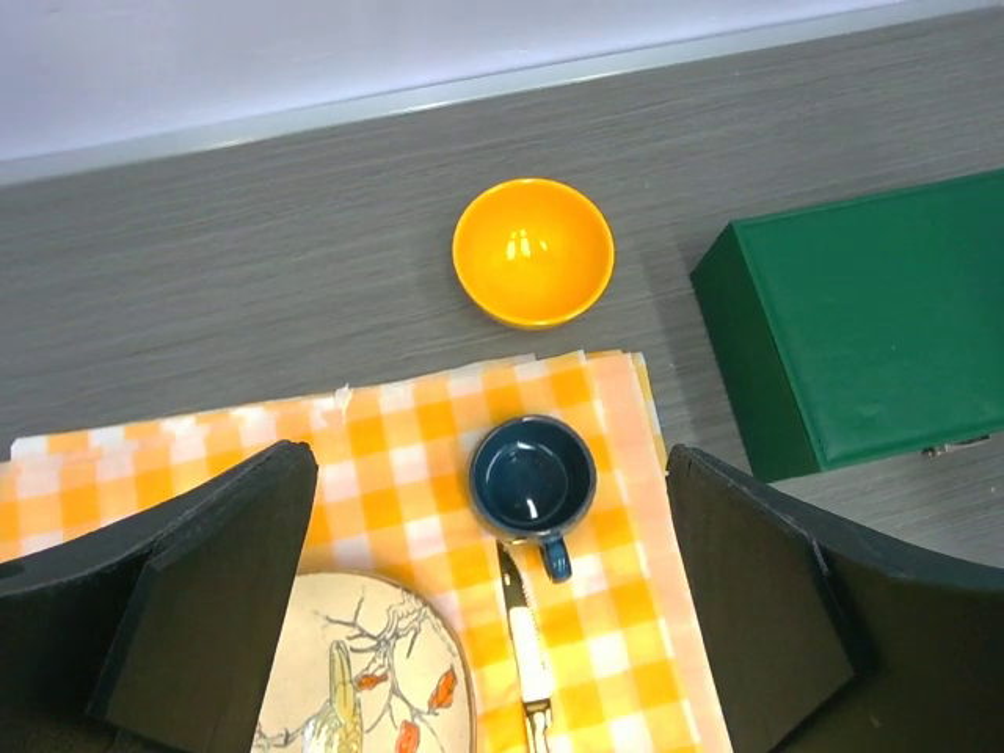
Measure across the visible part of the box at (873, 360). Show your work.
Real size ≈ 17.0 cm
Endpoints: (843, 203), (892, 456)
Size in pixels = sqrt((892 - 843)^2 + (456 - 203)^2) = 258 px
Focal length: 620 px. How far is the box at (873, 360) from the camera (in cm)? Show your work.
Distance from the camera = focal length * real size / size in pixels = 620 * 17.0 / 258 = 40.9 cm
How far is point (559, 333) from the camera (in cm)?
47.2
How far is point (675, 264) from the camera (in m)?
0.49
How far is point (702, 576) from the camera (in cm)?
12.5
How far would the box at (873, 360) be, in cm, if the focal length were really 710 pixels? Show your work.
Distance from the camera = focal length * real size / size in pixels = 710 * 17.0 / 258 = 46.8 cm
